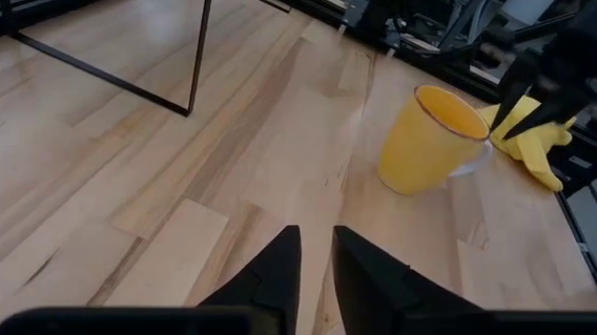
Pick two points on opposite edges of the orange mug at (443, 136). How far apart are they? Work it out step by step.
Real size ≈ 11.7 cm
Edges: (405, 194), (466, 102)
Size in the image = √((466 - 405)² + (194 - 102)²) = 110 px
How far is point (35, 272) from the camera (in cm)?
21.7
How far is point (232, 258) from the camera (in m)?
0.271
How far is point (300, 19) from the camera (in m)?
0.653
